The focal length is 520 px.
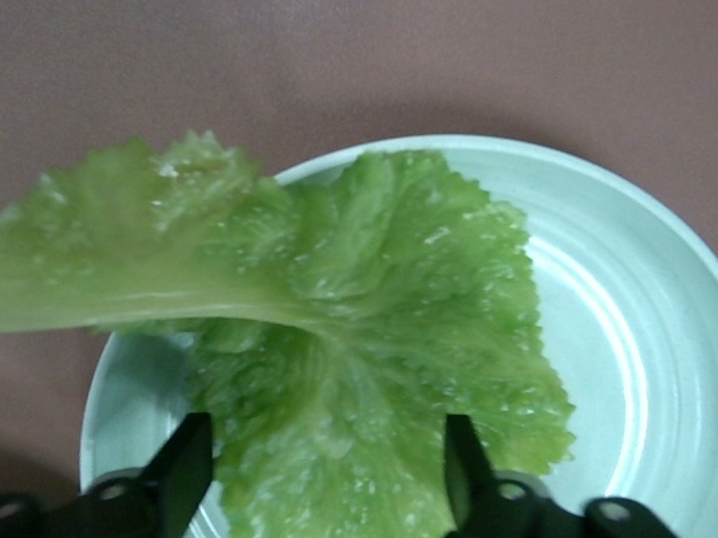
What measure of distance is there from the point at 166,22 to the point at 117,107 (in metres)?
0.03

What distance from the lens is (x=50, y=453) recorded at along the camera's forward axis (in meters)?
0.17

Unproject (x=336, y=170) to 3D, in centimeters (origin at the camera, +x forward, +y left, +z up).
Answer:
(12.6, 0.5, 2.4)

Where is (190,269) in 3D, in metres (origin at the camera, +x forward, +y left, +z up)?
(0.115, 0.037, 0.000)

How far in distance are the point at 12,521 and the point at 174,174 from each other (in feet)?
0.25

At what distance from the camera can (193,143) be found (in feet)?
0.38

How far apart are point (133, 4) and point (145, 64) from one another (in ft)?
0.05

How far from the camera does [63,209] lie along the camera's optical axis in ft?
0.34

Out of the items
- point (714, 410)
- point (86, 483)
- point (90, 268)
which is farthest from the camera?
point (714, 410)

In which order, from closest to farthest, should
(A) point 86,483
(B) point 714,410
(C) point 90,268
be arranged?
(C) point 90,268, (A) point 86,483, (B) point 714,410

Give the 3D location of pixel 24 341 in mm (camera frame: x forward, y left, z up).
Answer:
(164, 106, -23)

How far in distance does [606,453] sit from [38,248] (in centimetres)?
17.5

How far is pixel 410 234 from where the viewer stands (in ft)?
0.46

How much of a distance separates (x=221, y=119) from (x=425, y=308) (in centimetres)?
8.1

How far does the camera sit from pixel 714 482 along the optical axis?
0.528 ft

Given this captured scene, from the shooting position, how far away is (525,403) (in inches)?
5.95

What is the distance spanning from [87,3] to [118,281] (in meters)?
0.09

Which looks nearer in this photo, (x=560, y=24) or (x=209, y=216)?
(x=209, y=216)

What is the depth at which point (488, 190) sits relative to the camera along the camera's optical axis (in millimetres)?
143

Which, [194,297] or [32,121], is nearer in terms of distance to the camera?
[194,297]

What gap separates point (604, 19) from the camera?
0.493 ft

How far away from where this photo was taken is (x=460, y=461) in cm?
13.1

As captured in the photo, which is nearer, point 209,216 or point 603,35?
point 209,216
